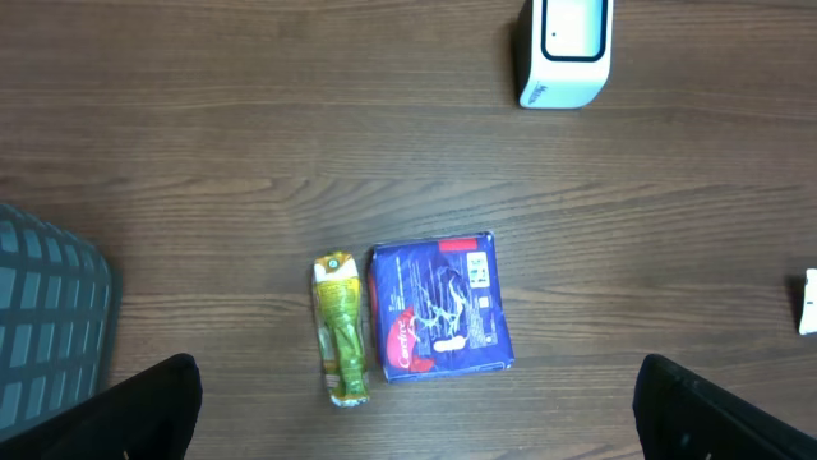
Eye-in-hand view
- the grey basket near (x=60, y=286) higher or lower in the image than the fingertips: higher
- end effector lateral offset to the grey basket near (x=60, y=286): 27cm to the left
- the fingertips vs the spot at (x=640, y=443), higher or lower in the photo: higher
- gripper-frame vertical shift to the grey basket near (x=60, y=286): 10cm down
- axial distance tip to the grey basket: 19cm
